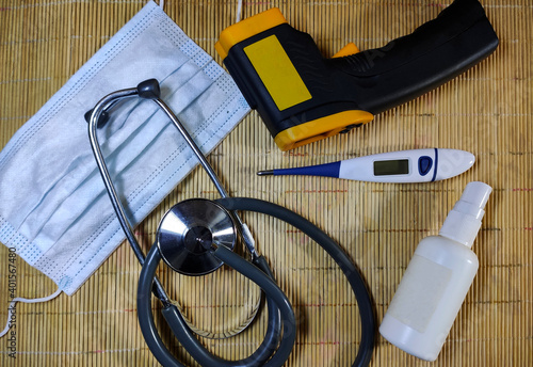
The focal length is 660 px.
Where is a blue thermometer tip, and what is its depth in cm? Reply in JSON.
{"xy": [306, 171], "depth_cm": 41.6}
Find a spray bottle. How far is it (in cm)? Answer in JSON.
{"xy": [437, 281], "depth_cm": 38.2}
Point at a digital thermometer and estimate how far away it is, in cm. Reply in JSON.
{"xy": [391, 168], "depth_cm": 41.2}
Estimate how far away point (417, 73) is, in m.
0.40
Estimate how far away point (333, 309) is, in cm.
41.9
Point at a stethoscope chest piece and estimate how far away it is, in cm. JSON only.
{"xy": [195, 236], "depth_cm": 38.2}
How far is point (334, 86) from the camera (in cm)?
39.7
